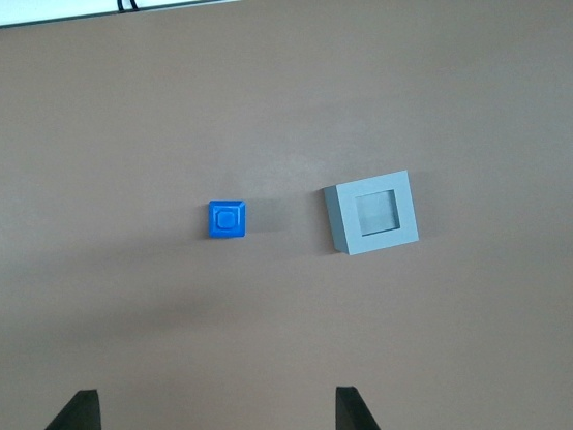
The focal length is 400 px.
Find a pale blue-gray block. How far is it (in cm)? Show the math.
Pixel: (371, 211)
Edge pixels: (364, 180), (379, 248)
Size in pixels = sqrt((379 - 364)^2 + (248 - 180)^2) = 70 px
True size: about 8.8 cm
Depth = focal length * true size / size in pixels = 400 * 8.8 / 70 = 50.3 cm
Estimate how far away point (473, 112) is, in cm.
56.5
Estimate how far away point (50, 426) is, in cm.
11.6
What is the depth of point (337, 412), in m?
0.134
